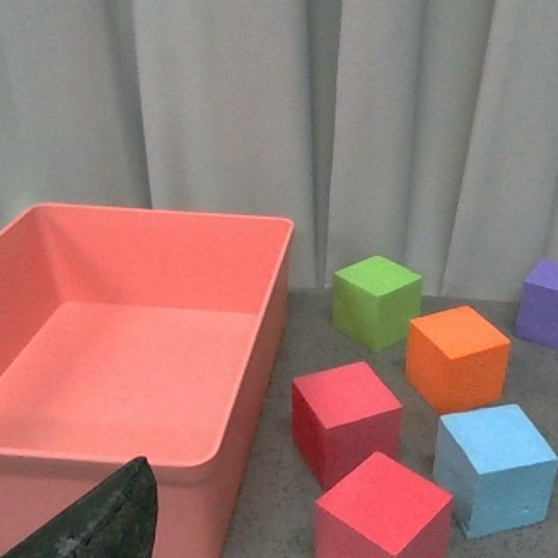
Input: What about the nicked block at column 345, row 413, within 200 mm of the jaw tips? (yes/no)
Output: no
